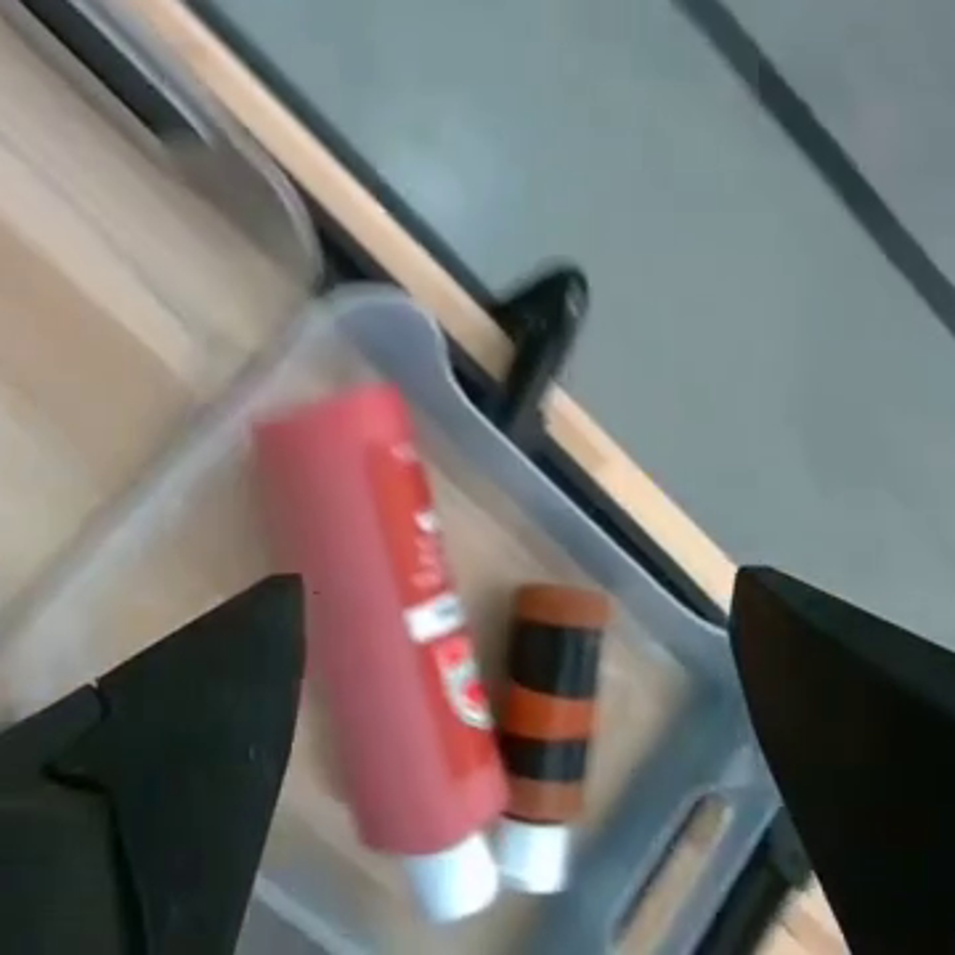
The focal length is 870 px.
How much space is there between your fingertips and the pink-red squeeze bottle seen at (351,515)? 14.7 centimetres.
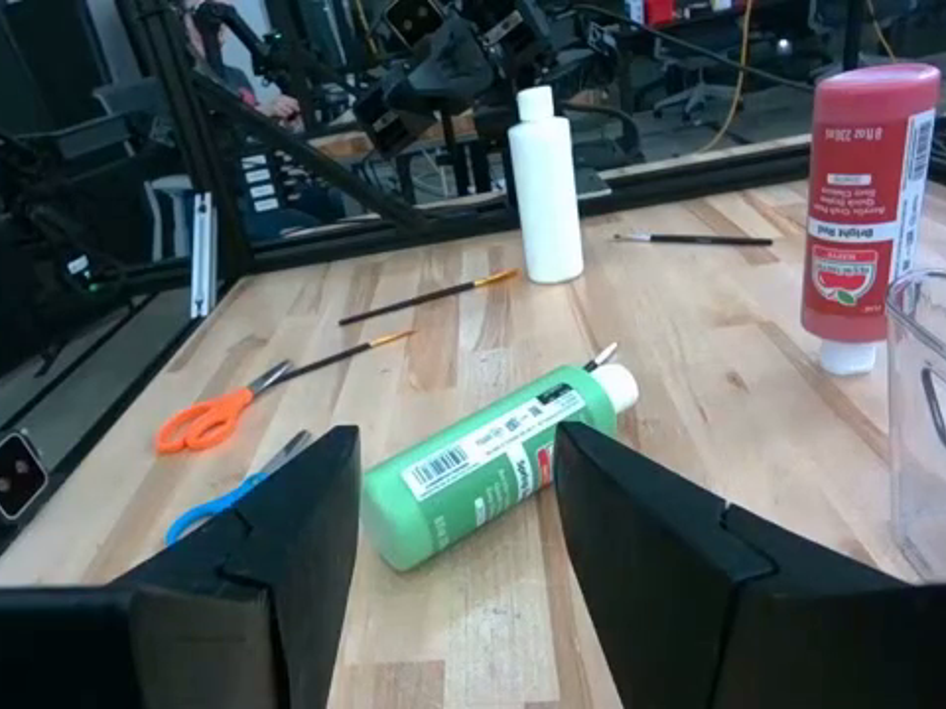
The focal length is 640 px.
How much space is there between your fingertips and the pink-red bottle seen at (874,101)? 30.2 centimetres.
